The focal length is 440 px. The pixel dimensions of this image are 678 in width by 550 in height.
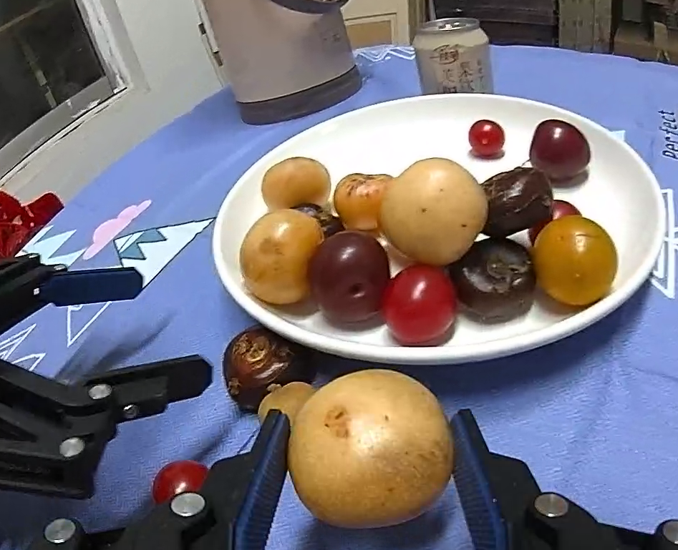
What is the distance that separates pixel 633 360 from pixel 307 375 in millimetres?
147

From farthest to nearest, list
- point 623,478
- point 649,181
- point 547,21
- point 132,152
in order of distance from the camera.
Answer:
point 547,21 > point 132,152 > point 649,181 > point 623,478

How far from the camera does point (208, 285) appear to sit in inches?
10.88

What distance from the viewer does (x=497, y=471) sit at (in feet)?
0.263

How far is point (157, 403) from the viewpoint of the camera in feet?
0.468

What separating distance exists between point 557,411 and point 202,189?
346mm

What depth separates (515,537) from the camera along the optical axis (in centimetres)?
6.2

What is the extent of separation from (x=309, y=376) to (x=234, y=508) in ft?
0.390

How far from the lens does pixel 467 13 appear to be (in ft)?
3.805

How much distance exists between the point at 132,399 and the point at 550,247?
16.9cm

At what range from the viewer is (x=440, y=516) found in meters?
0.137

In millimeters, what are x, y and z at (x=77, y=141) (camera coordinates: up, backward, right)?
(432, -1159, -818)

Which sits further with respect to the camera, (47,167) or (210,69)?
(210,69)

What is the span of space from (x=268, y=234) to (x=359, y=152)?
6.43 inches

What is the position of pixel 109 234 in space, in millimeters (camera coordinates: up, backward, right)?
(43, -387, -223)

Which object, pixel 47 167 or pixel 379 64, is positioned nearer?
pixel 379 64

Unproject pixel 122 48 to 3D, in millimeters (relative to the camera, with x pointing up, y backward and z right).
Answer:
(763, -1194, -722)

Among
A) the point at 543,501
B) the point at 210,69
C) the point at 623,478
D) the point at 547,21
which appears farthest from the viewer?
the point at 210,69

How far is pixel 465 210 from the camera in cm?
16.7

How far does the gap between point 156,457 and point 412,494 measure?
0.486ft

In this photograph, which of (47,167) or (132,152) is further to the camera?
(47,167)

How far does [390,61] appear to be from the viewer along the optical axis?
1.785 feet

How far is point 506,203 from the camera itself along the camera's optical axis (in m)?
0.176
